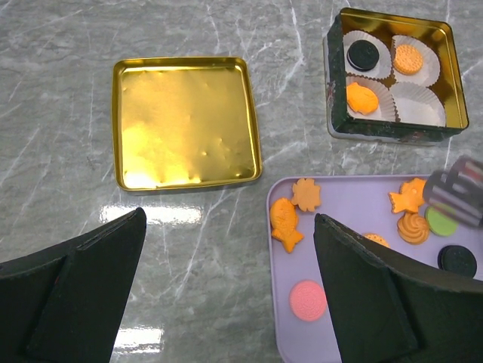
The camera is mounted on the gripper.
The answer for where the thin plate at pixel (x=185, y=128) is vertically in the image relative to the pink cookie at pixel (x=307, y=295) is up.
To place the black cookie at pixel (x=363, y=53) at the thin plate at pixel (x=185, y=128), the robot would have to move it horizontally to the left in the image.
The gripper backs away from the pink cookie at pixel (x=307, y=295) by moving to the left.
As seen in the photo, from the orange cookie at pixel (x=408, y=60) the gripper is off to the left.
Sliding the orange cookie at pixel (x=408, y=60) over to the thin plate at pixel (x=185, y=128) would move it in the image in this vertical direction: down.
